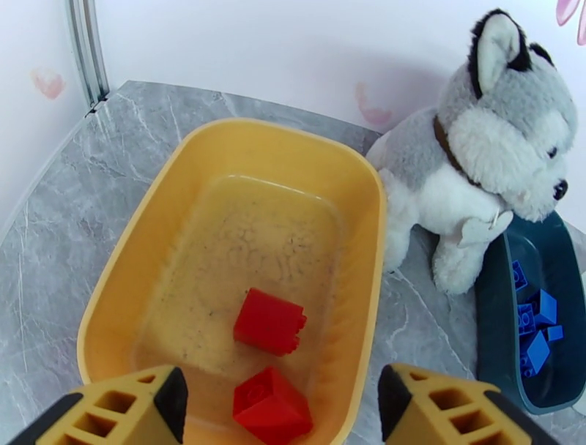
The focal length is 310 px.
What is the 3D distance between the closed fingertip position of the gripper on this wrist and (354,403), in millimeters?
78

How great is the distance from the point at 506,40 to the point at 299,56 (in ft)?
0.837

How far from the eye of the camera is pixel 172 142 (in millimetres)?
316

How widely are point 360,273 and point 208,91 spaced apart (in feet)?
1.013

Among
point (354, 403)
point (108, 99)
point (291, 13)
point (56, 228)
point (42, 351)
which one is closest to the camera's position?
point (354, 403)

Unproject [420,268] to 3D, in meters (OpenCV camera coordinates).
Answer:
(0.130, 0.038, 0.270)

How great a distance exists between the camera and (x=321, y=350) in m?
0.217

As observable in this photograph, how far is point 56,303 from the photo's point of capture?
0.665 ft

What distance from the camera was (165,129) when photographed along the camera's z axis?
325 millimetres

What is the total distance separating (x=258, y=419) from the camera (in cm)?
15.4

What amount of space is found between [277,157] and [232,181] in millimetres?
50

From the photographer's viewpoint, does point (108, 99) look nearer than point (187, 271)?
No

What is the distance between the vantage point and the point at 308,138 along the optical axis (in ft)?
0.813

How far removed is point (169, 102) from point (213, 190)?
17.1cm

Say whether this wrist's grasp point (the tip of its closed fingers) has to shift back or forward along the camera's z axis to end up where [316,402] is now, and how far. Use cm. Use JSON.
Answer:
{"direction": "forward", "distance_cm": 9.3}

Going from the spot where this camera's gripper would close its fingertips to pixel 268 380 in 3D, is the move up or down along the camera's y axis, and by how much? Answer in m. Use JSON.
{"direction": "down", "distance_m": 0.041}

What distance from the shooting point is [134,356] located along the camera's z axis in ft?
0.624

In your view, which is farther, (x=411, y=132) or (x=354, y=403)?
(x=411, y=132)

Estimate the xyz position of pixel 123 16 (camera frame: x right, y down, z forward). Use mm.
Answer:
(-215, -284, 287)

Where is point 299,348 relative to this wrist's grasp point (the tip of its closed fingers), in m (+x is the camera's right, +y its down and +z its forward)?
(0.009, 0.040, 0.127)

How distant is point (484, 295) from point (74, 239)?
1.282 feet

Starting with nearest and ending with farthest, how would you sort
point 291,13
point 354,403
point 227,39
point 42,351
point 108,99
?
point 354,403 → point 42,351 → point 291,13 → point 227,39 → point 108,99

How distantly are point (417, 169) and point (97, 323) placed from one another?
23.5 centimetres

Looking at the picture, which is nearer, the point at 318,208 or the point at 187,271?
the point at 187,271

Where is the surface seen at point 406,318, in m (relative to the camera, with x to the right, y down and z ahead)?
(0.105, 0.076, 0.242)

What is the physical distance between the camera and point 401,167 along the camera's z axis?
21.2cm

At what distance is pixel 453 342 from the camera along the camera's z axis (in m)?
0.234
